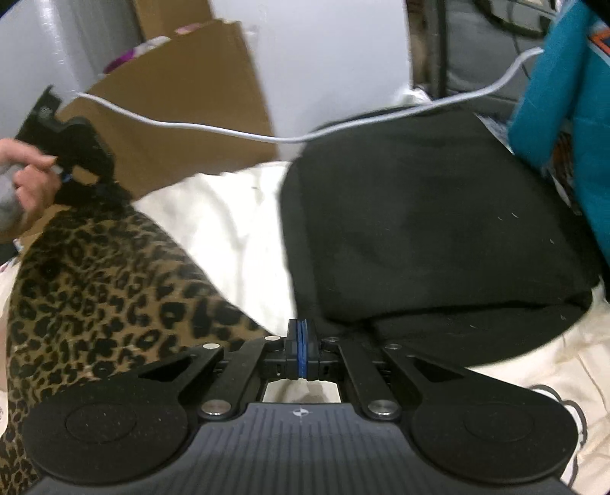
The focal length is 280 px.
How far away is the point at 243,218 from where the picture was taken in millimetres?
282

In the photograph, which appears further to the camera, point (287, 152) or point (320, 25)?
point (287, 152)

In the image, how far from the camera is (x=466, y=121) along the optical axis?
0.869ft

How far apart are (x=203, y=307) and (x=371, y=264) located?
0.410ft

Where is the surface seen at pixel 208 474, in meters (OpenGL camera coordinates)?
(-0.016, -0.037, -0.036)

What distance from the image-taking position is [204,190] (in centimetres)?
32.7

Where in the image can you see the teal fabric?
(564, 114)

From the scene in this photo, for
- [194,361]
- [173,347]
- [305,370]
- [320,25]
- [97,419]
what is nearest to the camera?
[97,419]

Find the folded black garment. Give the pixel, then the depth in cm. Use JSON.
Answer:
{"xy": [426, 228], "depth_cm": 18.7}

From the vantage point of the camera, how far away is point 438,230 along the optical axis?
0.602 ft

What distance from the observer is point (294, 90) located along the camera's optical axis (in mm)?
328

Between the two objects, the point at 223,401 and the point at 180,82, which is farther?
the point at 180,82

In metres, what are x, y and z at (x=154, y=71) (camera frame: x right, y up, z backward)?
(-0.192, 0.241, -0.271)

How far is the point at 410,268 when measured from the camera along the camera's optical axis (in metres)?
0.17

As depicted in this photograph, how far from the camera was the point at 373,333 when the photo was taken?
170 mm

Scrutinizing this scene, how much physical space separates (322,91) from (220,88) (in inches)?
5.21

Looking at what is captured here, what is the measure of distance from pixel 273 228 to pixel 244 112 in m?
0.19

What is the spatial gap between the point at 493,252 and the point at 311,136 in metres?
0.25

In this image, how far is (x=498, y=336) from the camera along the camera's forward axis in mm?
144

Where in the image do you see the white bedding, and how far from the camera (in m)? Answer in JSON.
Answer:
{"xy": [236, 236], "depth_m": 0.266}
